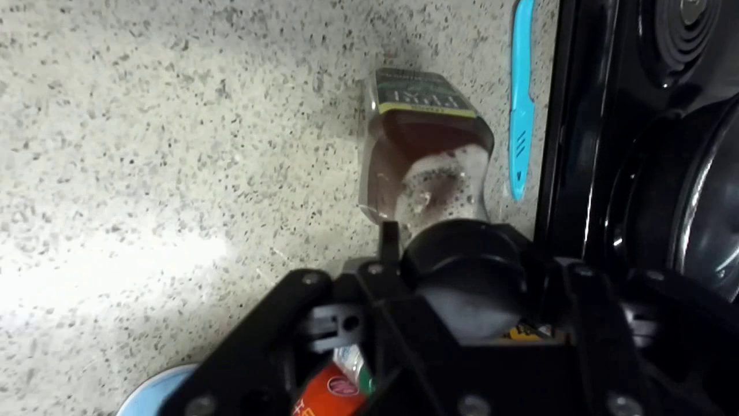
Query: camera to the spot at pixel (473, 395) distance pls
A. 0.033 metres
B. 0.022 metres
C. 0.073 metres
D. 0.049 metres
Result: C
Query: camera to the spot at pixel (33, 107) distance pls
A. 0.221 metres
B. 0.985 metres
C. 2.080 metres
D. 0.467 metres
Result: A
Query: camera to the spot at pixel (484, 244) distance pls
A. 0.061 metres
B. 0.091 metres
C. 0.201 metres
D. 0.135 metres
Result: D
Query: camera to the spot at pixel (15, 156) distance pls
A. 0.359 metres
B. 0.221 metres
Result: B
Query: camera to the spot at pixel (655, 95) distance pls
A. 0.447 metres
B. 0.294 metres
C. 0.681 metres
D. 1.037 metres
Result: A
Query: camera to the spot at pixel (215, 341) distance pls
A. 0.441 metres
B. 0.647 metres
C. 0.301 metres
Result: C
